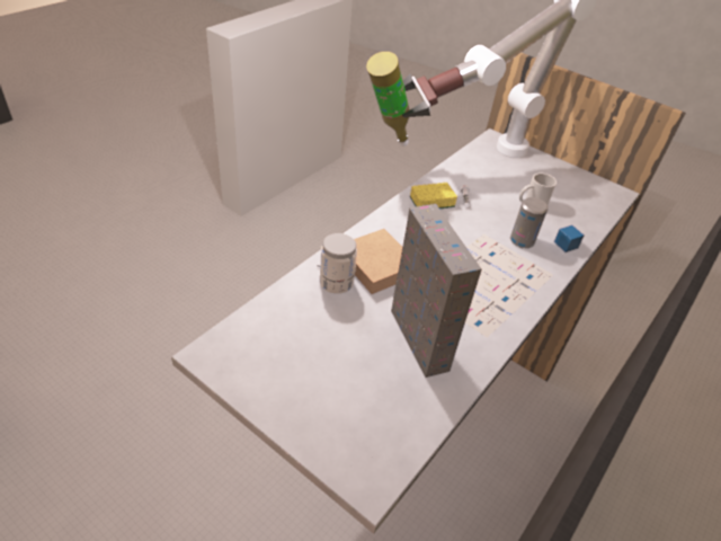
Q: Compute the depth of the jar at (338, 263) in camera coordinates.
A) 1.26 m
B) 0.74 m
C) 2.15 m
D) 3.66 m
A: A
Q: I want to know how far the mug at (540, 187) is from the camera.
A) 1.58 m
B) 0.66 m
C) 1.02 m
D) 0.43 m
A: A
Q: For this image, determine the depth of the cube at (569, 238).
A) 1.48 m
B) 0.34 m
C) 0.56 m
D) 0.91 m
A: A
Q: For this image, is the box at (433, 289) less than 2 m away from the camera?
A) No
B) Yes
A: B
